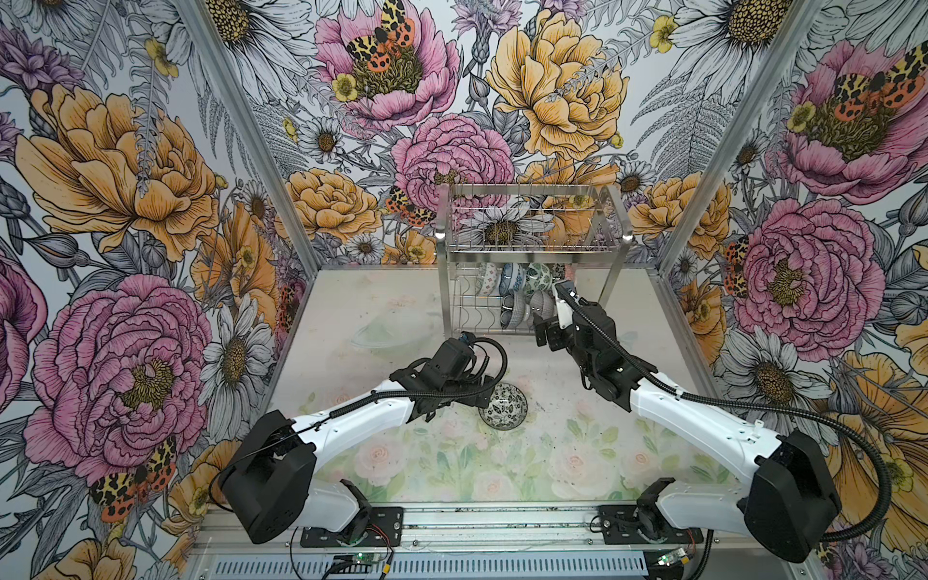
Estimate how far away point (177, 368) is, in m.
0.693
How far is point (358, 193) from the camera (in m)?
1.053
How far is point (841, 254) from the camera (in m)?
0.680
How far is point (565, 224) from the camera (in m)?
1.151
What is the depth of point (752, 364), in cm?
89.2
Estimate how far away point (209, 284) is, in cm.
77.4
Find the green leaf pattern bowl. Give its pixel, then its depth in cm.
(540, 277), 104.5 cm
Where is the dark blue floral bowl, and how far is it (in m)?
(506, 301), 1.061 m
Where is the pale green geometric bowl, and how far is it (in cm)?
(487, 270), 103.9 cm
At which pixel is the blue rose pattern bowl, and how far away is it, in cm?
(506, 272), 114.0 cm
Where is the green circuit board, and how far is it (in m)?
(359, 558), 0.715 m
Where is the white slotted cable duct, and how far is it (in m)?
(219, 567), 0.710 m
